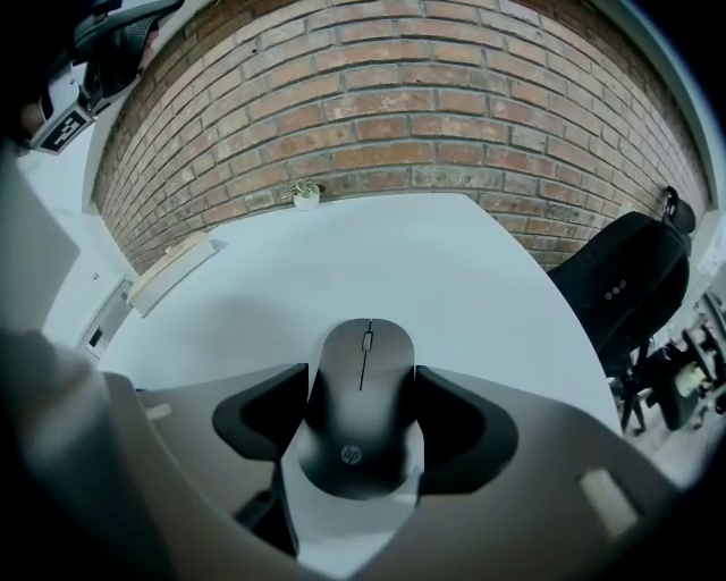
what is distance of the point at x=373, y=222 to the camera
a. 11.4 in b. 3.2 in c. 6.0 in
a.
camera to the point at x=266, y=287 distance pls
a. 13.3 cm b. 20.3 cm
b.
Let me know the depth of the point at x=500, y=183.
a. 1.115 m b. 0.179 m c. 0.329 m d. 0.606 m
c.
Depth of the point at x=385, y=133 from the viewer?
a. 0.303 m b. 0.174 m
a.
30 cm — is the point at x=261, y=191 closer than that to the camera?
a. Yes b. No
b.
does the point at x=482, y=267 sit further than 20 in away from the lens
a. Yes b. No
b.
